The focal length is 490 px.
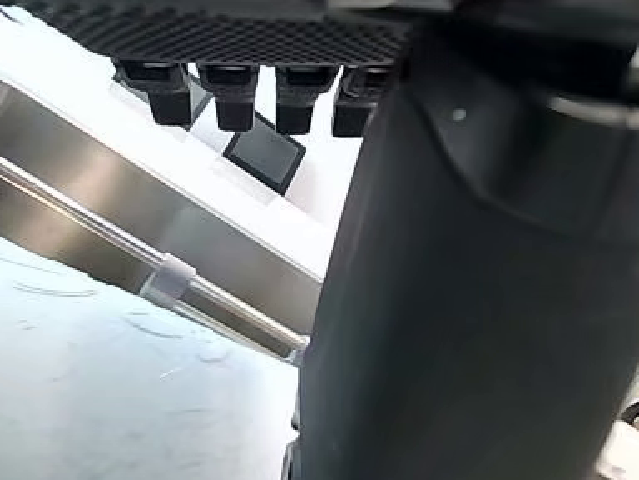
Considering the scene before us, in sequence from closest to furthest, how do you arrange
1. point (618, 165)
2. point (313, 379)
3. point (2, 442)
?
1. point (618, 165)
2. point (313, 379)
3. point (2, 442)

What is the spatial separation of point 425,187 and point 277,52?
3.6 centimetres

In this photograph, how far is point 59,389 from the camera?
0.10 m

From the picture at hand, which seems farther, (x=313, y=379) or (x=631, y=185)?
(x=313, y=379)

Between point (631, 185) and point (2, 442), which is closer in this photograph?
point (631, 185)

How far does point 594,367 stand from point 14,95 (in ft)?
1.13

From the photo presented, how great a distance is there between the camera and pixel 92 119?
0.34 m

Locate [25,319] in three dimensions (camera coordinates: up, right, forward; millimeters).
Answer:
(-18, -66, 109)

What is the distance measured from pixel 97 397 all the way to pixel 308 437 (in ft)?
0.20

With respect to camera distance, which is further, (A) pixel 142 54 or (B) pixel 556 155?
(A) pixel 142 54

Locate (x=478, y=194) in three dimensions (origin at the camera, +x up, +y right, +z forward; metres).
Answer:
(0.004, 0.015, 0.049)

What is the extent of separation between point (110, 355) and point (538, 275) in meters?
0.10

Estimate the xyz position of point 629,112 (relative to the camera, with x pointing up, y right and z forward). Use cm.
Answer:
(1.1, 2.7, 4.5)

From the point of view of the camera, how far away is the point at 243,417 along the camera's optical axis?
0.12 metres

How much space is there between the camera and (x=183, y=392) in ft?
0.39

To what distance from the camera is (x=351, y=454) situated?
0.207 feet

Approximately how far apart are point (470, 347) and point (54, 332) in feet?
0.31

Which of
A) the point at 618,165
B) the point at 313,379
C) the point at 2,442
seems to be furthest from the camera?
the point at 2,442

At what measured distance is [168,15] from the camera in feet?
0.22

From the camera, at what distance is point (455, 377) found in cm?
5.5

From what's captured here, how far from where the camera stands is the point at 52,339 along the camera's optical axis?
0.11m

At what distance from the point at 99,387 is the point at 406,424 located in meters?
0.08

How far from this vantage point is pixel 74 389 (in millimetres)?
106
